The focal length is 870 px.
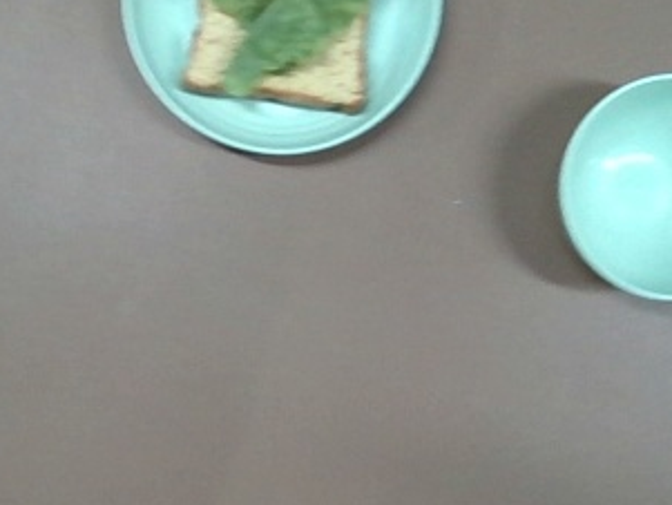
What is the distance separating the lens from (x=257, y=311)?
0.57 metres

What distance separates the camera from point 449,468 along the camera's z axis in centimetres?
57.4

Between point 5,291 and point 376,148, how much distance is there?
0.26m

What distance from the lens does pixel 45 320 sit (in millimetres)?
560

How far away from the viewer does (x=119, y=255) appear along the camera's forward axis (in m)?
0.57

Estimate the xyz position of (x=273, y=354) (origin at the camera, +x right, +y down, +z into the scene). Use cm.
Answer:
(-4.2, 6.8, 57.0)

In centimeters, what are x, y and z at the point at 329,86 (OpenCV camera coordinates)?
(-0.5, -10.5, 56.0)

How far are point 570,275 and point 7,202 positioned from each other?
1.234 ft

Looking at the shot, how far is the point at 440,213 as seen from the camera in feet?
1.91

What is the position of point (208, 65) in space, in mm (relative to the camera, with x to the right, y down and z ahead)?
(-82, -118, 555)

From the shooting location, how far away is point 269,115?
56.7cm

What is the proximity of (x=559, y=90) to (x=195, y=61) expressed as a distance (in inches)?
9.43

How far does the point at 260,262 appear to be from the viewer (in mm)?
572

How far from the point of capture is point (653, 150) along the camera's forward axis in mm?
582

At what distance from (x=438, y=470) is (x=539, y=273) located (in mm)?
146

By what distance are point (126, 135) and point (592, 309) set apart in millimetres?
330

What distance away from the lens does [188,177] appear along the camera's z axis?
1.875 feet

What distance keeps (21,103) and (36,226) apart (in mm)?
82
